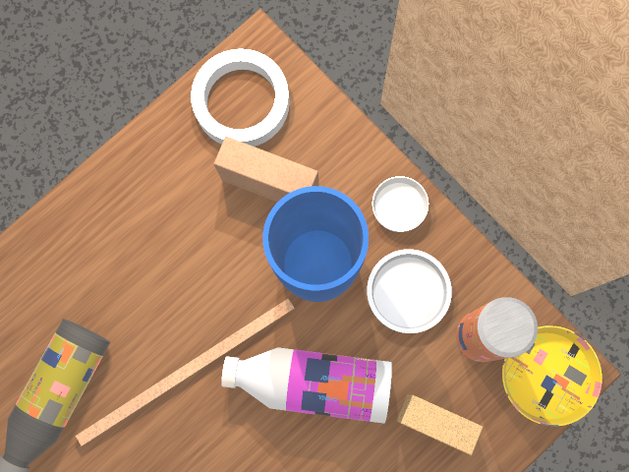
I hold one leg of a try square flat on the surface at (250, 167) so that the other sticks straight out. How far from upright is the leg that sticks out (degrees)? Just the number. 0
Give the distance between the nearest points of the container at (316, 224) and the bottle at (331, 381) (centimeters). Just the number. 5.0
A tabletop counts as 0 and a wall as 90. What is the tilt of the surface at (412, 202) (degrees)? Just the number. 0
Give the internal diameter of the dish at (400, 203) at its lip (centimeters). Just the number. 5.7
